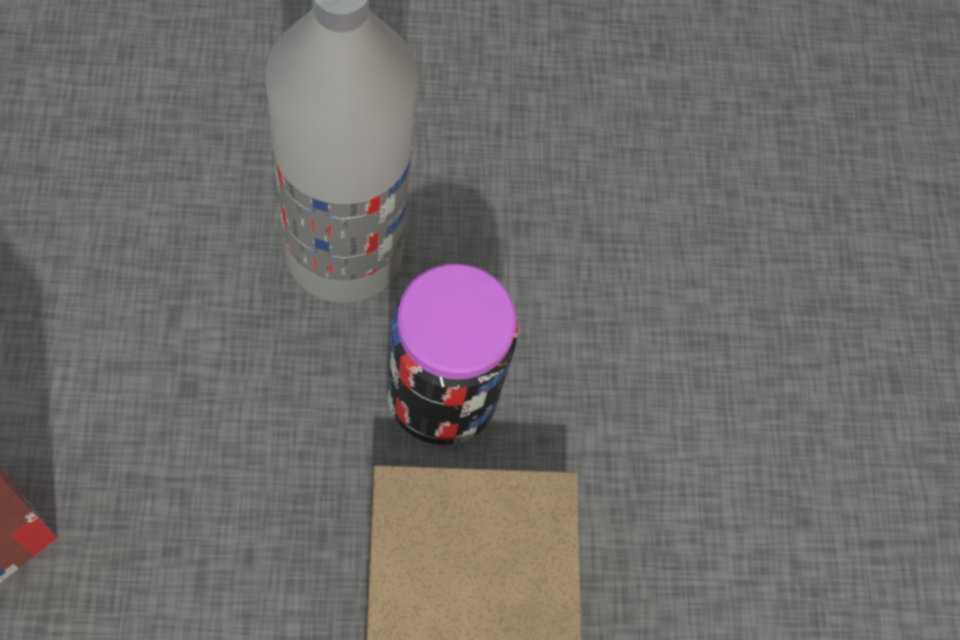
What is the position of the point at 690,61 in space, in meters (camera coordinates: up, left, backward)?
(0.213, -0.173, -1.051)

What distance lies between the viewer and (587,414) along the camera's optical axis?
923 millimetres

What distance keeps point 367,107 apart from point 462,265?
0.13 metres

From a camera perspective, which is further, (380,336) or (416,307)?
(380,336)

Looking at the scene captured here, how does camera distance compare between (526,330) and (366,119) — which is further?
(526,330)

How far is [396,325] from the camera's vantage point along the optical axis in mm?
798

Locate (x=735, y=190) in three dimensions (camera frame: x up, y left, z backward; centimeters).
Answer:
(10.2, -20.1, -100.7)

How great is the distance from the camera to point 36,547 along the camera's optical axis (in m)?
0.84

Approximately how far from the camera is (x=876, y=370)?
95.8cm

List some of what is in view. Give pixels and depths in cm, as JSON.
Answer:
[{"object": "bottle", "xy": [342, 147], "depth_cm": 73.4}]

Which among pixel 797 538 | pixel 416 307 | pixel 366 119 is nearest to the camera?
pixel 366 119

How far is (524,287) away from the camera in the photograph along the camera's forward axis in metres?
0.96

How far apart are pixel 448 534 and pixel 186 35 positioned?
466mm

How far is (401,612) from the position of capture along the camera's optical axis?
2.601 ft

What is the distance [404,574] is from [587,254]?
0.30 m

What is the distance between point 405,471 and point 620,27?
0.44m

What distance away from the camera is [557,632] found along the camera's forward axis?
79.7 centimetres

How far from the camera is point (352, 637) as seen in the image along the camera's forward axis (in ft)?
2.78
